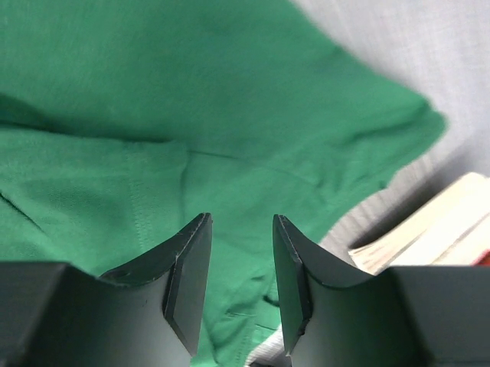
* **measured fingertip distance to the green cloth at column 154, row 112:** 3 inches
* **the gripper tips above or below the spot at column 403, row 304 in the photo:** above
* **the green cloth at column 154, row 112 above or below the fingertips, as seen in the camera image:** above
